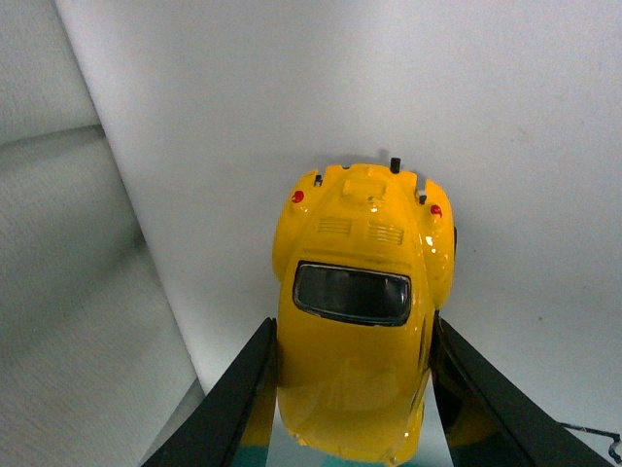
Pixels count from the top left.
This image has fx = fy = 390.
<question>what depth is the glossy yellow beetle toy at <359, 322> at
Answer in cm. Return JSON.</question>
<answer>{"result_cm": 8.1}</answer>
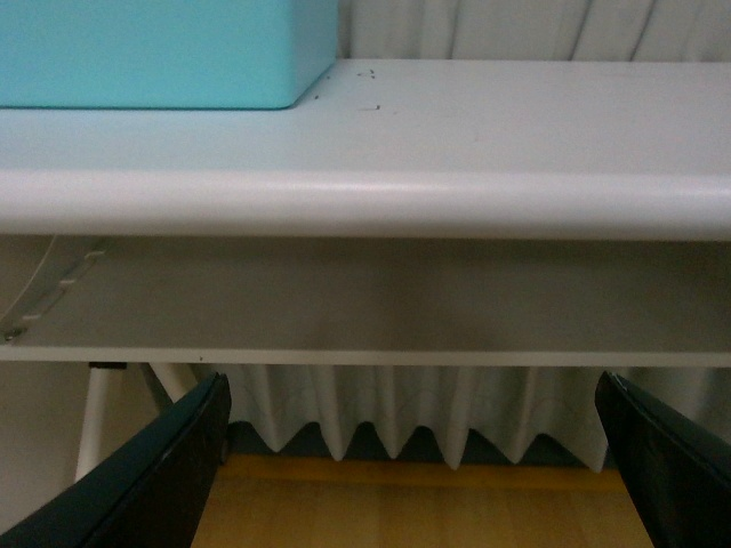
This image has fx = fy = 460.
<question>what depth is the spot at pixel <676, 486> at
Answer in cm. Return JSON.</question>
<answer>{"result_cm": 7.7}</answer>
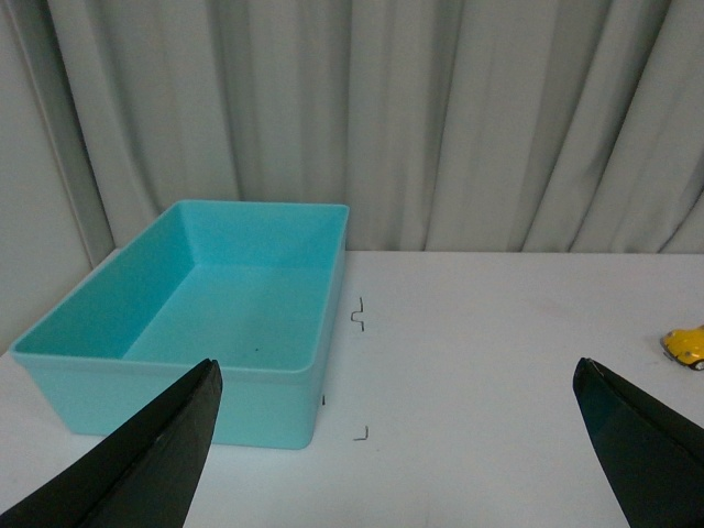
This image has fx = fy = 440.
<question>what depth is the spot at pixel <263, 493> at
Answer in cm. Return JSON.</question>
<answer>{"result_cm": 34.5}</answer>
